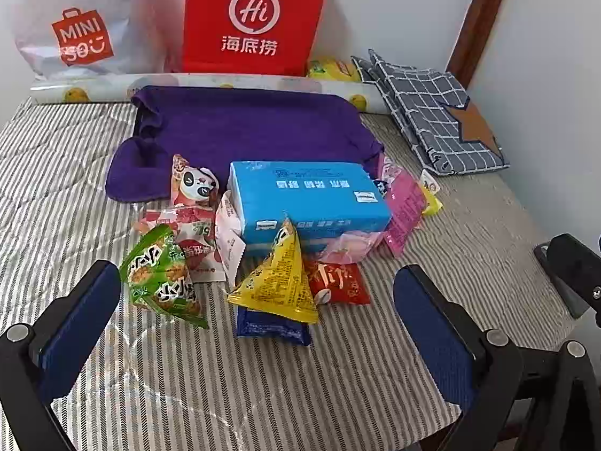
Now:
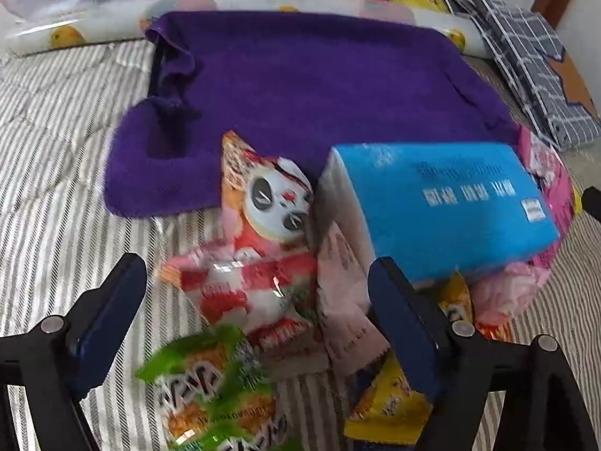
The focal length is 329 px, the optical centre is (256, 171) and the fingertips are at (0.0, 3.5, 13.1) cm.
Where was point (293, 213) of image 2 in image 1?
[203, 187]
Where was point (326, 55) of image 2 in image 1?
[251, 117]
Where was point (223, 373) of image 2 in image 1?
[162, 250]
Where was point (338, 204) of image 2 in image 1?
[231, 189]
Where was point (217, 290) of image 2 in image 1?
[163, 221]
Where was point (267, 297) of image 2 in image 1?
[188, 226]
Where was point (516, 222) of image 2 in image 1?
[346, 201]
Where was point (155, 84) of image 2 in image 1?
[136, 131]
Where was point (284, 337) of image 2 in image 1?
[196, 251]
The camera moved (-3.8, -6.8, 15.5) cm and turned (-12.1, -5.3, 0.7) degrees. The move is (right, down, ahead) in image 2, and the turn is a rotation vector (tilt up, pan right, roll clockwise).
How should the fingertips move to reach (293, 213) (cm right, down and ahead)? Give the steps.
Same point in image 1: (203, 187)
Lens distortion: small
Without the rotation = (203, 187) rotated by (12.1, 5.3, -0.7) degrees = (233, 118)
Shift in y = 118 - 213 = -95 px
Pixels from centre = 118 - 171 = -53 px
Depth = (focal length * move down - pixels from centre * move ahead) / shift = (329 * (-6.8) - (-53) * 15.5) / (-95) = (-2237.2 - (-821.5)) / (-95) = -1415.7 / (-95) = 14.9 cm
Right of the camera = (x - centre x) * depth / focal length = (293 - 256) * 14.9 / 329 = 1.7 cm
Down from the camera = (y - centre y) * depth / focal length = (213 - 171) * 14.9 / 329 = 1.9 cm
Offset = (right, down, depth) - fingertips = (1.7, 1.9, 14.9) - (0.0, 3.5, 13.1) = (1.7, -1.6, 1.8) cm
Would closing now pinch that exact spot? no
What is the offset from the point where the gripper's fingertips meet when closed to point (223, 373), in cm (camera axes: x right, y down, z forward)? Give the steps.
Same point in image 1: (162, 250)
Lens distortion: too large to triangulate
Depth ~ 10.8 cm
Right of the camera ~ -1.3 cm
Down from the camera ~ 7.7 cm
Offset = (right, down, depth) - fingertips = (-1.3, 7.7, 10.8) - (0.0, 3.5, 13.1) = (-1.3, 4.2, -2.3) cm
Would closing now pinch that exact spot? no
